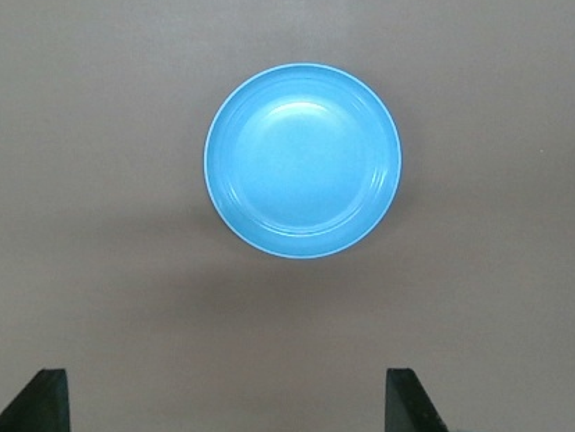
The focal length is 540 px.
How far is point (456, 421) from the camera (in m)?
0.61
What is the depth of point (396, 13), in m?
0.54
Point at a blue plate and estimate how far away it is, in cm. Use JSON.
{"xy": [303, 161], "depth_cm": 55.9}
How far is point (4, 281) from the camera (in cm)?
58.1
